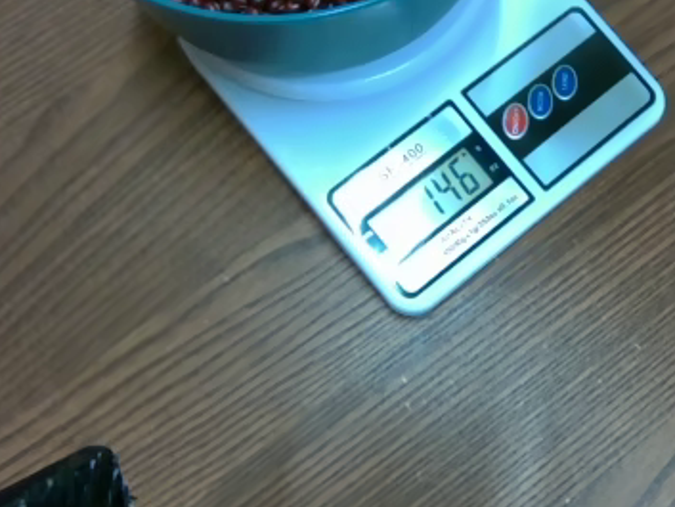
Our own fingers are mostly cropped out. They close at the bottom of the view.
left/right shift for the blue bowl at column 335, row 39 (cm; count right as positive): -3.0
the white scale at column 433, row 144 forward offset from fingertips along the approach axis (cm): 18.5
wrist image vertical delta from the gripper axis to the white scale at column 433, row 144 (cm; use signs: + is down): -0.3
jaw tips to the display at column 450, row 186 forward along the gripper's axis (cm): 17.6
